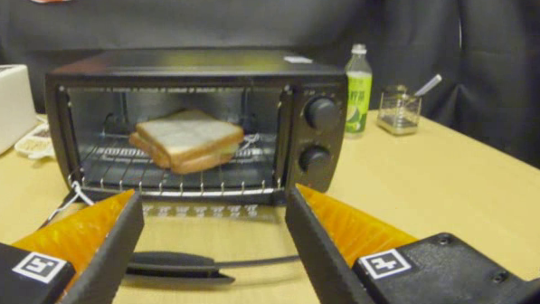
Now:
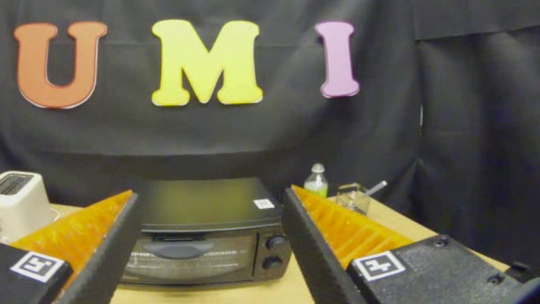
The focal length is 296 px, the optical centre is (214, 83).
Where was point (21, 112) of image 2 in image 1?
[19, 12]
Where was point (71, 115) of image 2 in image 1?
[72, 8]
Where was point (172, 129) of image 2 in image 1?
[185, 18]
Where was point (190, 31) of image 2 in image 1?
out of view
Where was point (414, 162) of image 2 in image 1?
[456, 87]
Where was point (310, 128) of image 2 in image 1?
[342, 27]
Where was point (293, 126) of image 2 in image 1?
[324, 20]
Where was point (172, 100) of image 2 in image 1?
out of view
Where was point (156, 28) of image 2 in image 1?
out of view
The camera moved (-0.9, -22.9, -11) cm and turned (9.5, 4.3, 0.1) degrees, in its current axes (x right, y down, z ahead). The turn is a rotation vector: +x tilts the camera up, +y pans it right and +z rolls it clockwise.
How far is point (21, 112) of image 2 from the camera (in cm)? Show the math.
Match in image 1: (19, 12)
Lens distortion: too large to triangulate
Depth ≈ 80.7 cm
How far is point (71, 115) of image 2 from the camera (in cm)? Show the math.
Match in image 1: (72, 8)
Lens distortion: too large to triangulate
Depth ≈ 83.7 cm
